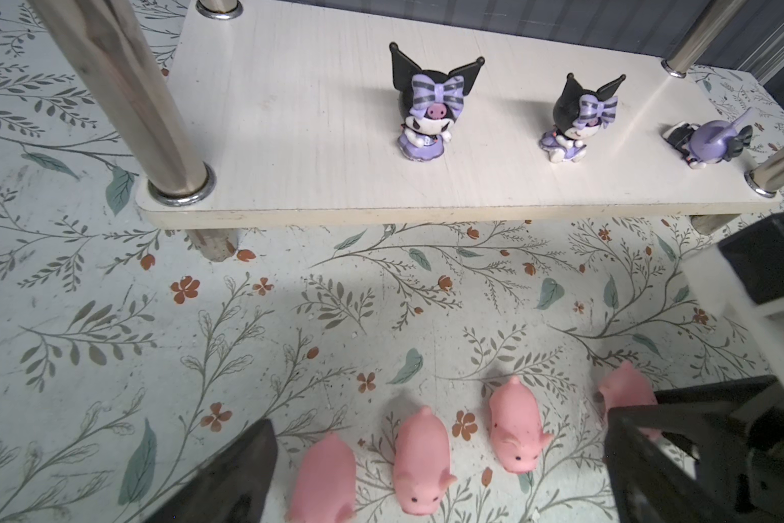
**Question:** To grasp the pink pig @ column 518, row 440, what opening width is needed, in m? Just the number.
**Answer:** 0.033

